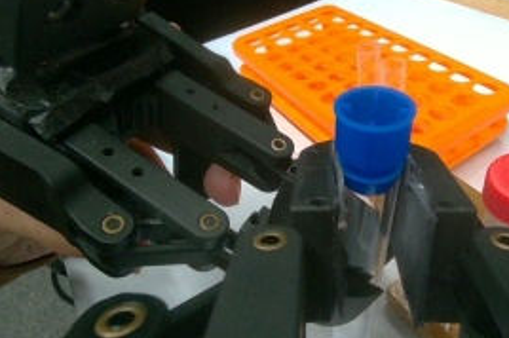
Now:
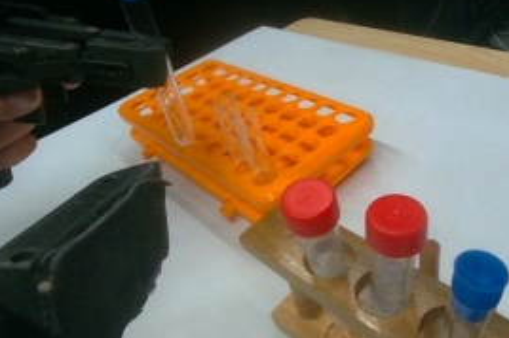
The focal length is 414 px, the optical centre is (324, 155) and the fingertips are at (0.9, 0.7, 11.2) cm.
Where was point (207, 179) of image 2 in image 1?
[321, 130]
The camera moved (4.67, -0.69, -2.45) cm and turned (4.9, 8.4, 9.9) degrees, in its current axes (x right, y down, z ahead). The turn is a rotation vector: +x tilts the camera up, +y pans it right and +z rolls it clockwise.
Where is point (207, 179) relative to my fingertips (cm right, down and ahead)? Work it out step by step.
Same point in image 1: (321, 130)
Lens distortion: small
With the camera's turn undone = (321, 130) rotated by (-4.9, -8.4, -9.9) degrees = (259, 171)
Shift in x = 259 - 207 = 52 px
Pixels from centre = 259 - 324 = -65 px
Depth = (focal length * move right - pixels from centre * move ahead) / shift = (414 * 4.67 - (-65) * (-2.45)) / 52 = (1933.38 - 159.25) / 52 = 1774.13 / 52 = 34.1 cm
Right of the camera = (x - centre x) * depth / focal length = (207 - 324) * 34.1 / 414 = -9.6 cm
Down from the camera = (y - centre y) * depth / focal length = (179 - 155) * 34.1 / 414 = 2.0 cm
From the fingertips = (right, down, depth) - fingertips = (-9.6, 2.0, 34.1) - (0.9, 0.7, 11.2) = (-10.5, 1.3, 22.9) cm
Is that point where the fingertips would close? no
